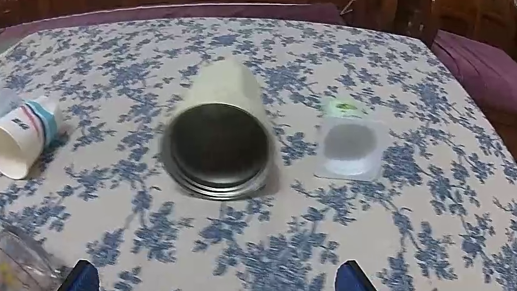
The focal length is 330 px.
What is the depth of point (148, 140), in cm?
34.7
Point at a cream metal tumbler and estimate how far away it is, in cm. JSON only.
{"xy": [221, 143], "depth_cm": 28.4}
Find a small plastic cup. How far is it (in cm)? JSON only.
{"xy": [349, 143], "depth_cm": 27.2}
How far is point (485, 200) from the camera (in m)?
0.258
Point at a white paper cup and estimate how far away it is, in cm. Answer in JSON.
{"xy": [19, 139], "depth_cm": 28.4}
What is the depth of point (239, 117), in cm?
26.8
